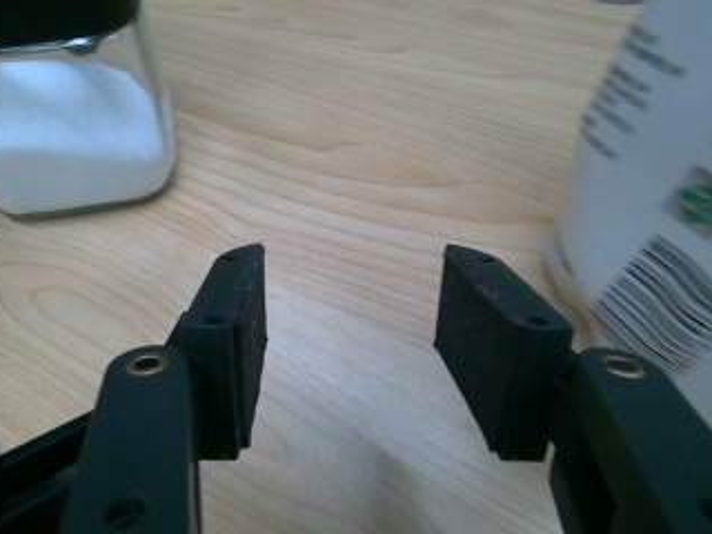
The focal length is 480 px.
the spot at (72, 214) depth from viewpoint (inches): 6.9
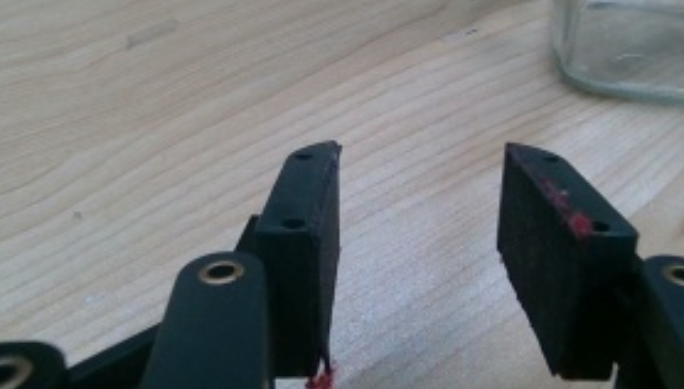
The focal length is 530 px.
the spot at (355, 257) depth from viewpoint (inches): 5.7
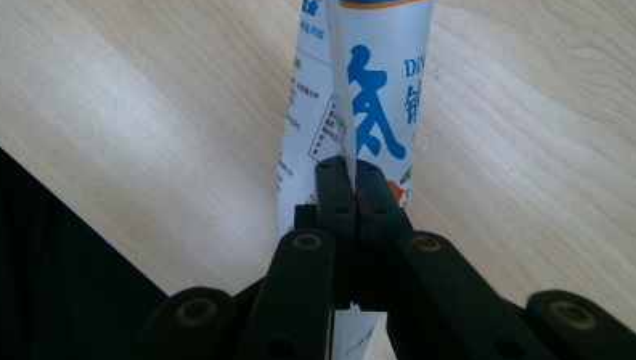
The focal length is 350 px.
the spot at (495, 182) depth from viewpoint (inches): 8.5
